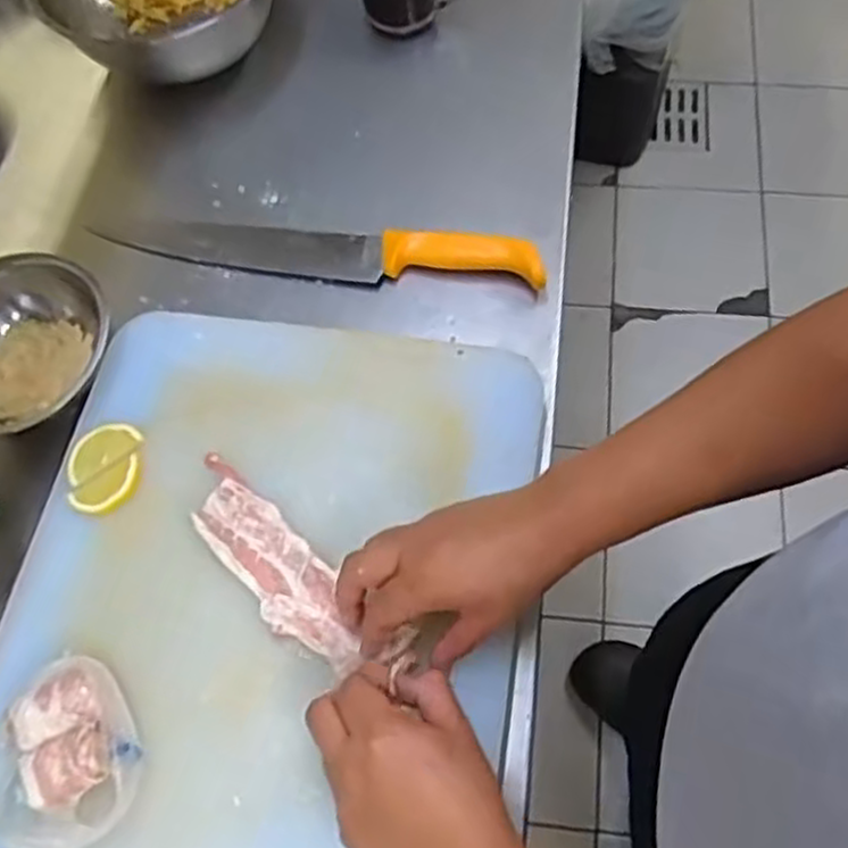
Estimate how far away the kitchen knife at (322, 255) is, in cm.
71.9
